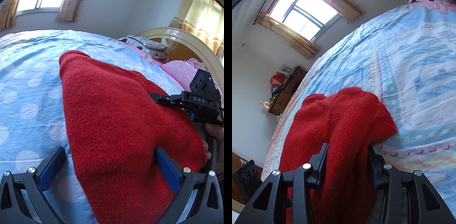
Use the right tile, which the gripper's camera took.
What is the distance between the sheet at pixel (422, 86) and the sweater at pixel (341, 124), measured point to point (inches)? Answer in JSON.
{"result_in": 4.2}

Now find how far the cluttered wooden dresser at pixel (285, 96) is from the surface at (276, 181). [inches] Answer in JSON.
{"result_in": 80.9}

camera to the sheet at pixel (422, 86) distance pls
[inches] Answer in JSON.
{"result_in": 3.9}

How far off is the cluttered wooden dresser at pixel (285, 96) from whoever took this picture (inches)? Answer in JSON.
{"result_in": 69.7}

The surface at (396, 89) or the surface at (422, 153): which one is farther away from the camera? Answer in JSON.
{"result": "surface at (396, 89)"}

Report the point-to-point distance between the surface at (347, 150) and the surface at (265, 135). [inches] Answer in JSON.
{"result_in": 91.6}

